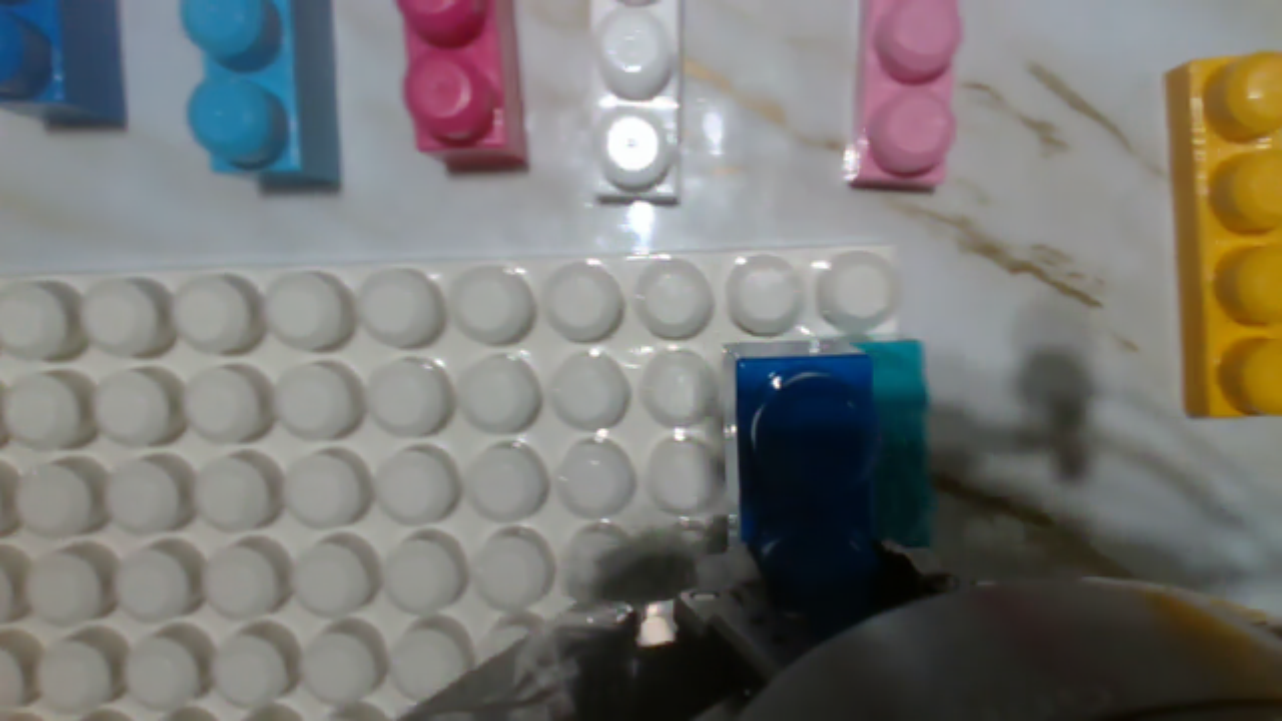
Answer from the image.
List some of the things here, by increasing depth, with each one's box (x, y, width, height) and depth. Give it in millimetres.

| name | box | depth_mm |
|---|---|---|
| blue toy brick | [855, 340, 80, 207] | 275 |
| magenta toy brick | [399, 0, 128, 170] | 288 |
| light blue toy brick | [180, 0, 161, 186] | 291 |
| light pink toy brick | [847, 0, 114, 190] | 303 |
| white studded baseplate | [591, 0, 92, 202] | 304 |
| blue toy brick | [0, 0, 126, 126] | 306 |
| yellow toy brick | [1166, 52, 116, 365] | 308 |
| white studded baseplate | [0, 246, 897, 475] | 319 |

